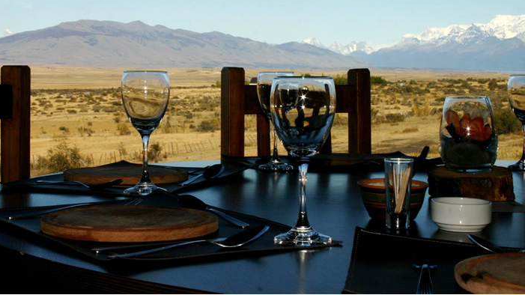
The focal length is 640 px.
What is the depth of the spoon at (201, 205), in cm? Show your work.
Opposite edges: (176, 197), (250, 224)
True span across the view ≈ 14.2 cm
Span in pixels = √((250 − 176)² + (224 − 197)²) = 79 px
Depth = focal length × true span ÷ span in pixels = 640 × 14.2 ÷ 79 = 115.0 cm
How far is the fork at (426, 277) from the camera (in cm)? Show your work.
Opposite edges: (425, 263), (425, 294)
True span across the view ≈ 3.7 cm
Span in pixels = 294 − 263 = 31 px
Depth = focal length × true span ÷ span in pixels = 640 × 3.7 ÷ 31 = 76.4 cm
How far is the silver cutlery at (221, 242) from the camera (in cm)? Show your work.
Opposite edges: (110, 258), (269, 226)
True span across the view ≈ 23.6 cm
Span in pixels = √((269 − 110)² + (258 − 226)²) = 162 px
Depth = focal length × true span ÷ span in pixels = 640 × 23.6 ÷ 162 = 93.2 cm
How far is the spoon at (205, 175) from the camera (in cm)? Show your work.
Opposite edges: (179, 184), (224, 169)
True span across the view ≈ 12.4 cm
Span in pixels = √((224 − 179)² + (184 − 169)²) = 47 px
Depth = focal length × true span ÷ span in pixels = 640 × 12.4 ÷ 47 = 168.9 cm
